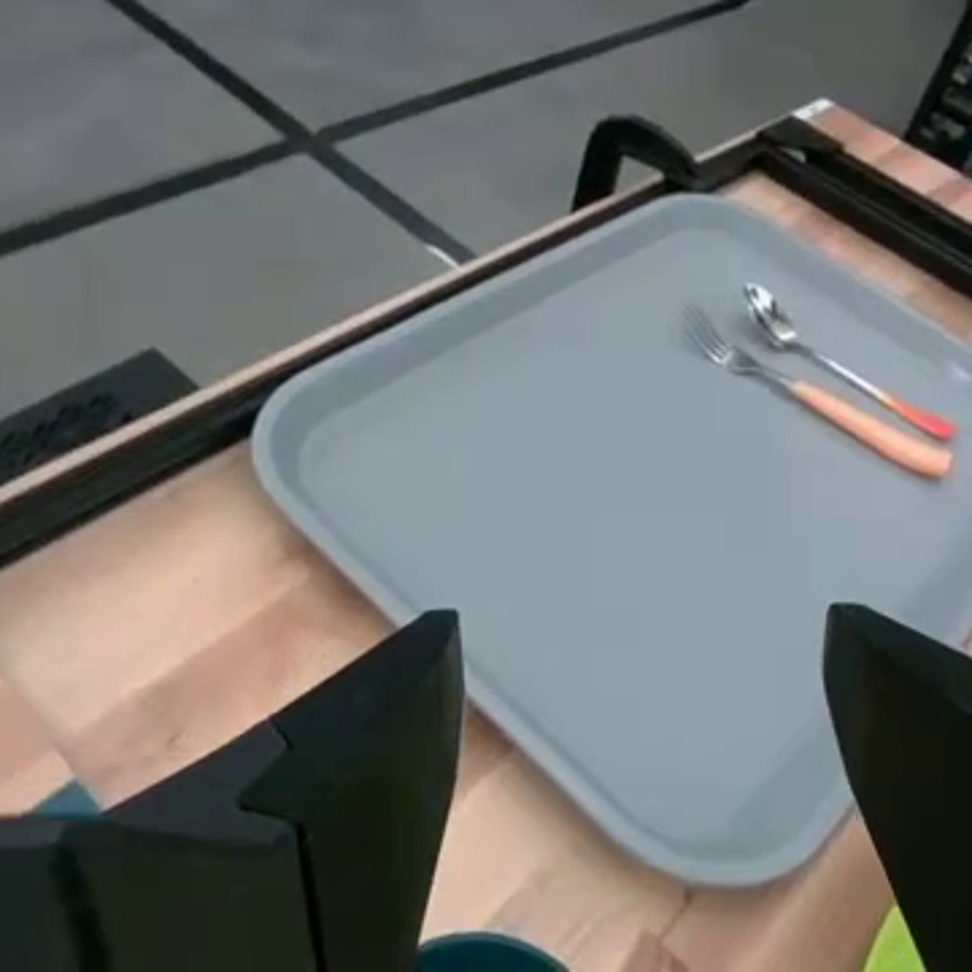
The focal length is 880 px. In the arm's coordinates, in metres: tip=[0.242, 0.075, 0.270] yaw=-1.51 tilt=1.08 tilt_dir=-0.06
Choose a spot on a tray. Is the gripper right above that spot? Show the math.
Tray: pixel (544, 481)
Where the gripper would land: below the image
Error right in the image ~ 0.039 m
Error up in the image ~ 0.284 m
Image right, in the arm's axes = (cos(yaw), sin(yaw)) = (cos(-1.51), sin(-1.51)) = (0.061, -0.998)
Image up, in the arm's axes = (-sin(yaw), cos(yaw)) = (0.998, 0.061)
Move = error right * image right + error up * image up = 0.039 * (0.061, -0.998) + 0.284 * (0.998, 0.061) = (0.286, -0.022) m
Goal = tip + move = (0.242, 0.075) + (0.286, -0.022) = (0.528, 0.053) m
Distance to move = sqrt(0.286**2 + (-0.022)**2) = 0.287 m
Lined up (within 0.02 m)? 0.287 >= 0.02, so no
